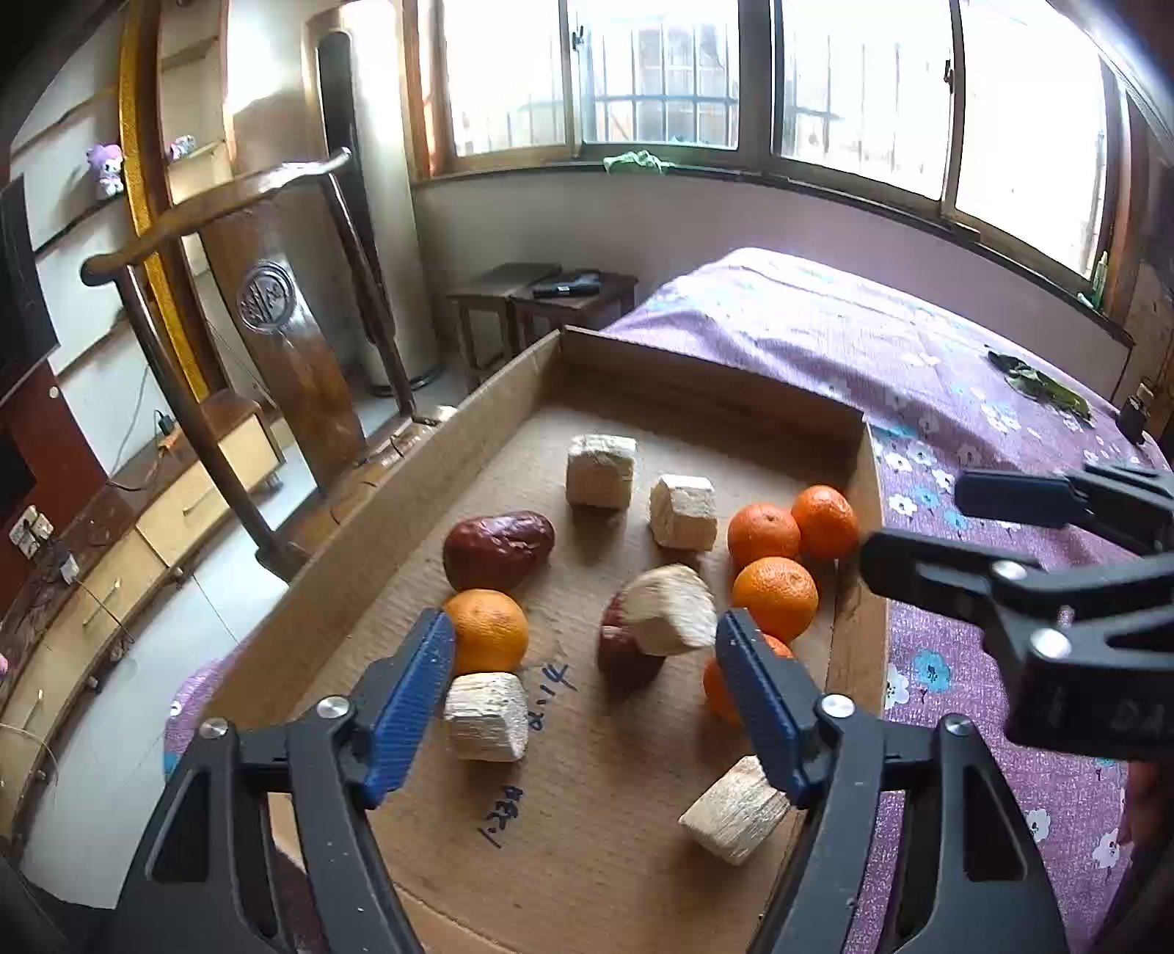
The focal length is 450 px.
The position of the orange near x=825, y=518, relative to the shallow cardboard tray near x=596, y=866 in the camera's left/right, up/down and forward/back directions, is 10.5 cm right, 11.0 cm up and 7.4 cm forward.
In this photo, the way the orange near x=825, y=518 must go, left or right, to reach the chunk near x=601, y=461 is left.
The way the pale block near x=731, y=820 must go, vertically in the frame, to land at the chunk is up.
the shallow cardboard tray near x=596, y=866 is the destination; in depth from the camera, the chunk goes closer
